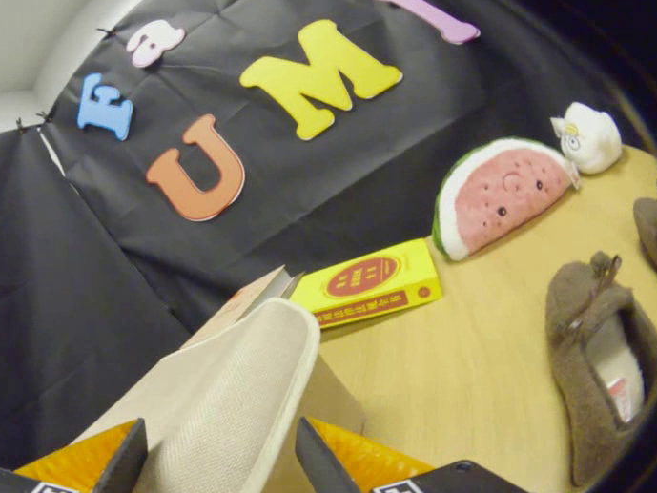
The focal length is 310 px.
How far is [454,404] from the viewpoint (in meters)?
0.236

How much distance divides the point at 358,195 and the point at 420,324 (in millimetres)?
479

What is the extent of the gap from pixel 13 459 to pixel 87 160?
127.6 centimetres

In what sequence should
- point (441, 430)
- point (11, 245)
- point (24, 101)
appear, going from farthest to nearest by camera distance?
point (24, 101), point (11, 245), point (441, 430)

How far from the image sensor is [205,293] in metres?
0.984

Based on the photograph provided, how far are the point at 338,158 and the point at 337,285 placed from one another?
42.2 cm

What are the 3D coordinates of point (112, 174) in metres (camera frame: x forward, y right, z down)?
(0.894, -0.755, -0.340)

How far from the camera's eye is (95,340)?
70.6 cm

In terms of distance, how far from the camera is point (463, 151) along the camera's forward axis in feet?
2.323

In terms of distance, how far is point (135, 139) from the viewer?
84.7 centimetres

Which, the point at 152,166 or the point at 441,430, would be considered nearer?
the point at 441,430

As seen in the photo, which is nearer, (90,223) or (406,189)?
(406,189)

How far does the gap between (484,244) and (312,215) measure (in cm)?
49.2

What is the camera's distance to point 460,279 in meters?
0.449

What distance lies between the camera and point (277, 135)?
2.595 ft

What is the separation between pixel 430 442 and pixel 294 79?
2.934 ft

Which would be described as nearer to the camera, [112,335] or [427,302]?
[427,302]

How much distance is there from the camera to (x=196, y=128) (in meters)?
0.818

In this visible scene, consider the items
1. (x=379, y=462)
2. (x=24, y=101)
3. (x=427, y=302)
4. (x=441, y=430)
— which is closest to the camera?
(x=379, y=462)

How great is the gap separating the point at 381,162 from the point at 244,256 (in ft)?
1.683

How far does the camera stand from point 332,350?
477 millimetres

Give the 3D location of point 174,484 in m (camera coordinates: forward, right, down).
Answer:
(0.076, -0.053, 0.112)

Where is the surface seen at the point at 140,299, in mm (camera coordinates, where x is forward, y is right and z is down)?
(900, -639, 204)
